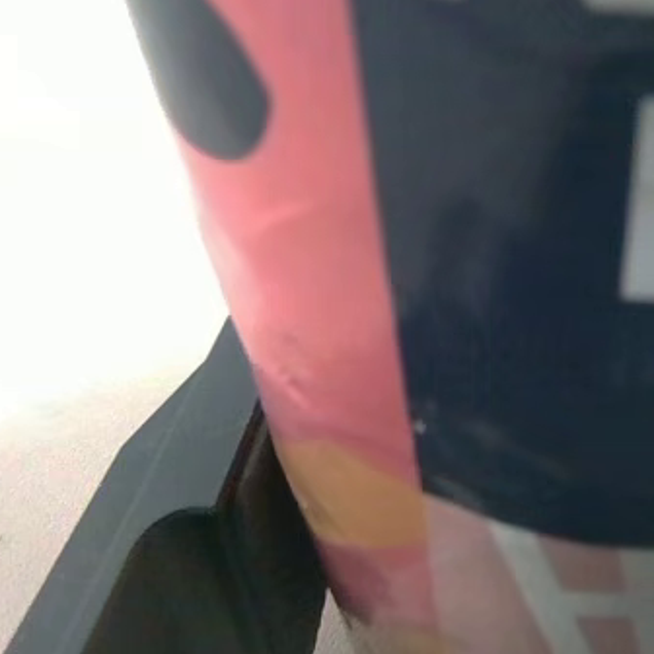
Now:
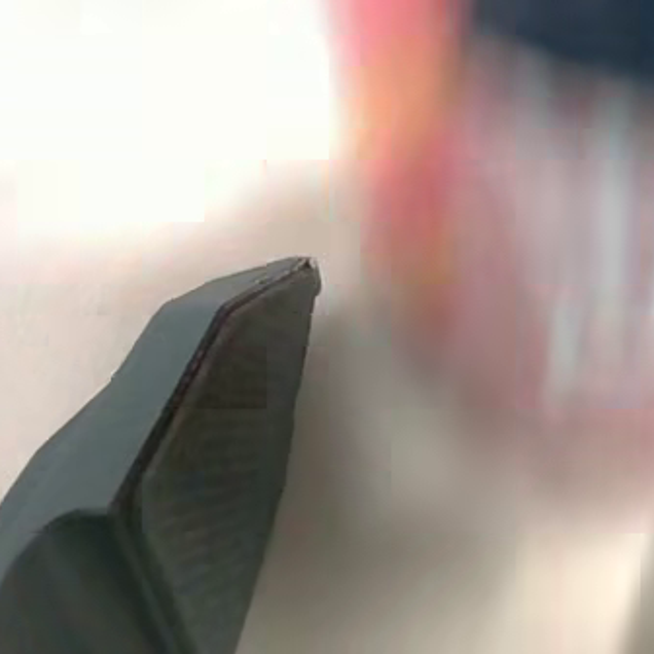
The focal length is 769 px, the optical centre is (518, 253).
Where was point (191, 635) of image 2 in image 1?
on the gripper
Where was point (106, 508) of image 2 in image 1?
on the gripper
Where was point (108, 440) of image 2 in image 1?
on the gripper
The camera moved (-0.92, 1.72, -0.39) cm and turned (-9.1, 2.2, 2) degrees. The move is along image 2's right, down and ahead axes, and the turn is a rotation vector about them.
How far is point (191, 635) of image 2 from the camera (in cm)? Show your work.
Match in image 1: it moves with the camera, so can't triangulate
Estimated depth ~ 6.4 cm
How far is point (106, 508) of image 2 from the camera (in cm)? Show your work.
Match in image 1: it moves with the camera, so can't triangulate
Estimated depth ~ 5.5 cm
